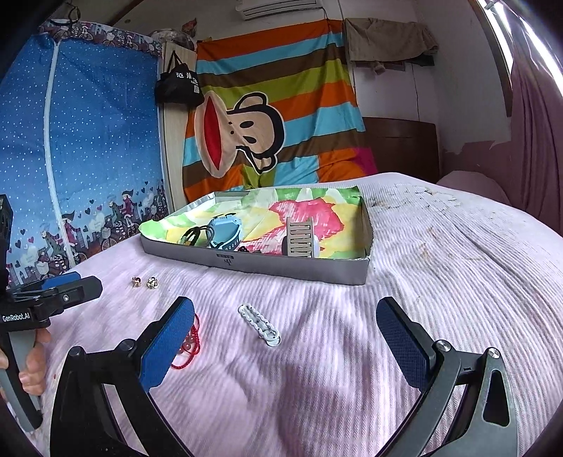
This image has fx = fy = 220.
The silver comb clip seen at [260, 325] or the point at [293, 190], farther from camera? the point at [293, 190]
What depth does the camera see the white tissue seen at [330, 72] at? not found
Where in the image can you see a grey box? [299, 269]
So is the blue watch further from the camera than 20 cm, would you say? yes
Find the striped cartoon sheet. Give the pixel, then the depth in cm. [267, 116], 141.9 cm
